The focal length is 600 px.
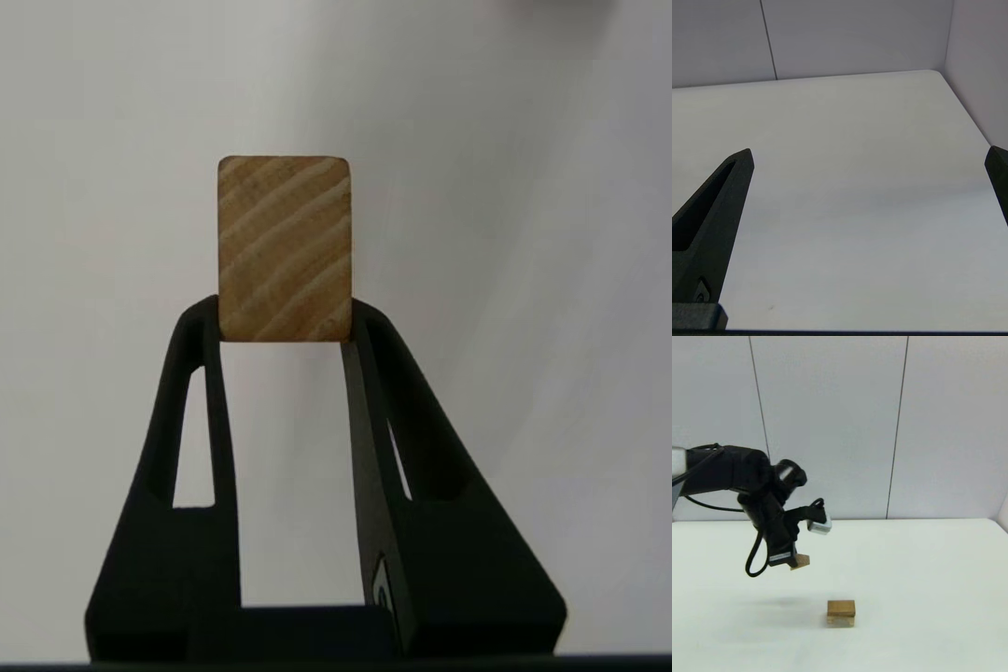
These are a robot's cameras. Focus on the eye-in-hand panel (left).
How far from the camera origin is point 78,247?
0.24m

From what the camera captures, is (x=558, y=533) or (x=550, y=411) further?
(x=558, y=533)

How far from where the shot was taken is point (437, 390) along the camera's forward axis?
0.889ft

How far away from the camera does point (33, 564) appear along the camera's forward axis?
1.102ft

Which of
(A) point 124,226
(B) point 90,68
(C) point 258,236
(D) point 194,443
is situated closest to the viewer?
(C) point 258,236

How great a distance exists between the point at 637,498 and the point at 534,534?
0.05 m

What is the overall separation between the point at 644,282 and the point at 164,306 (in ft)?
0.62

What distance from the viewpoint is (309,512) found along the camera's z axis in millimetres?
306

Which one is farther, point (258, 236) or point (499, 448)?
point (499, 448)

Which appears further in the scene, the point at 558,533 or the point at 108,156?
the point at 558,533

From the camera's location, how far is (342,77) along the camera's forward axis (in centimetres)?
21.5

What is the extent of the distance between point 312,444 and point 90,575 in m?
0.17

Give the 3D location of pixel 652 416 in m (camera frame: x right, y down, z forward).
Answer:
(0.130, 0.034, 0.273)

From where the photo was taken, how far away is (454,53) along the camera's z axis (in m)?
0.21

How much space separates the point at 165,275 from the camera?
0.819 ft

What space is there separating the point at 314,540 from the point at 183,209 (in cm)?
18.3

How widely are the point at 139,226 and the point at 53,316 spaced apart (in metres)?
0.06

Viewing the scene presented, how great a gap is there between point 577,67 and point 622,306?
0.09m

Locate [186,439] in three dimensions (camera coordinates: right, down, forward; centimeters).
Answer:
(-7.4, 5.1, 28.8)

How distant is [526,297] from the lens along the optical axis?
251 mm

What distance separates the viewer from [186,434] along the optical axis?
0.29 m

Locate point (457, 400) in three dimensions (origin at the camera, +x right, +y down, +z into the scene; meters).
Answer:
(0.051, 0.028, 0.273)

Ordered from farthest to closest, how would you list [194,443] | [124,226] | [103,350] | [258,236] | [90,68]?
1. [194,443]
2. [103,350]
3. [124,226]
4. [90,68]
5. [258,236]
